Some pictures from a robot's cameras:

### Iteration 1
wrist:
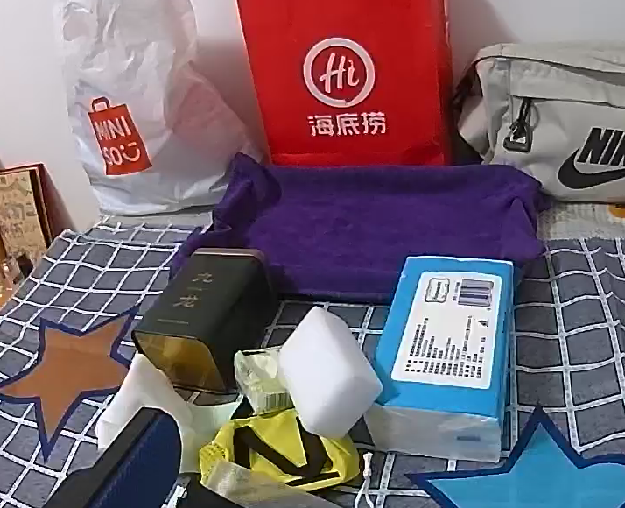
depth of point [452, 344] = 13.8 in
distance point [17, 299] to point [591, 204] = 27.8 in

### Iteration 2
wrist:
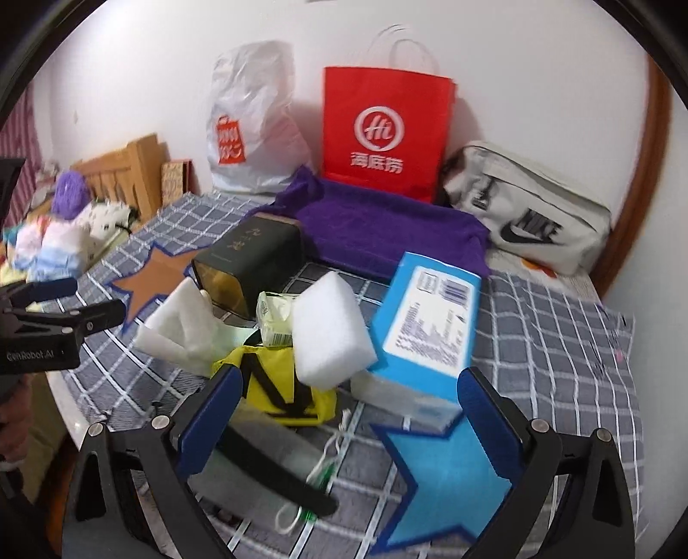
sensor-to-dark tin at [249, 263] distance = 9.8 in
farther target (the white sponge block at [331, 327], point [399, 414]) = point [399, 414]
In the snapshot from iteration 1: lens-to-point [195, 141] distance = 25.4 in

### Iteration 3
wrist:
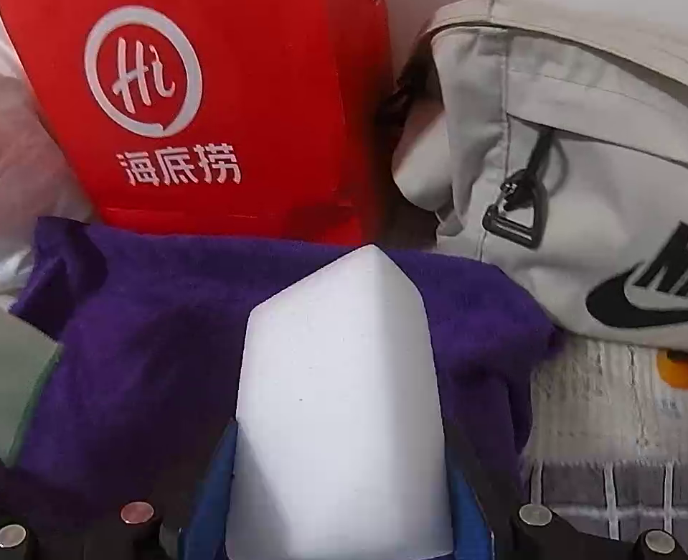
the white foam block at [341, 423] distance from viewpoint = 3.7 in
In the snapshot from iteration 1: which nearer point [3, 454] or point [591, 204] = point [3, 454]
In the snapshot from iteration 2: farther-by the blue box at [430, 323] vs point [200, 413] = 5.6 in
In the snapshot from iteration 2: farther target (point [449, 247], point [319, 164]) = point [319, 164]
